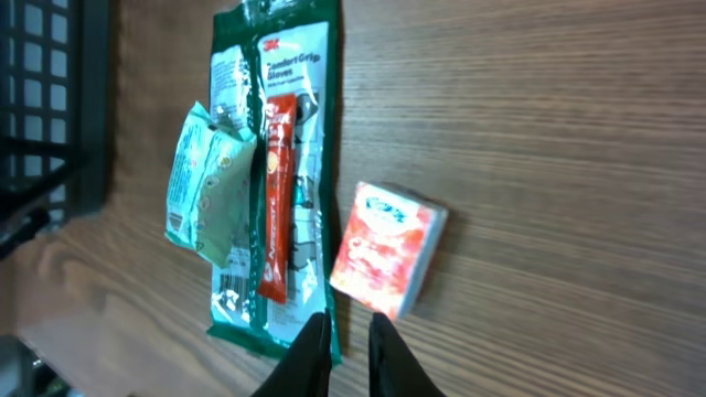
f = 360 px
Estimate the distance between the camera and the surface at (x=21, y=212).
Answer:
219 mm
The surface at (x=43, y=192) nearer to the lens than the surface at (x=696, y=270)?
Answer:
no
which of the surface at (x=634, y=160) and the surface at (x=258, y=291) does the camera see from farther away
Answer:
the surface at (x=258, y=291)
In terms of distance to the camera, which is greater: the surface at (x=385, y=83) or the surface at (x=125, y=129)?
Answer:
the surface at (x=125, y=129)
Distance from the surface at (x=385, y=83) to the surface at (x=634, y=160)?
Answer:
144 mm
